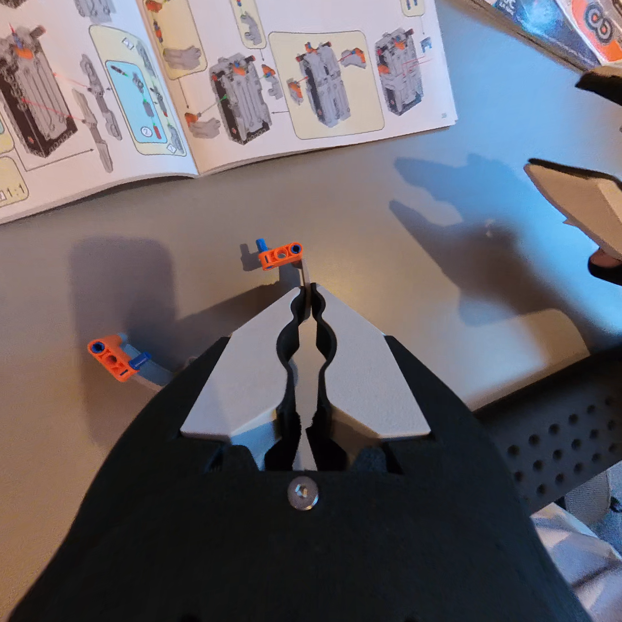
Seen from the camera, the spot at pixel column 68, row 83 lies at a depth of 4.8 inches.
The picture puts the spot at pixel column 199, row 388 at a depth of 3.0 inches.
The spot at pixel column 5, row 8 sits 4.5 inches from the camera.
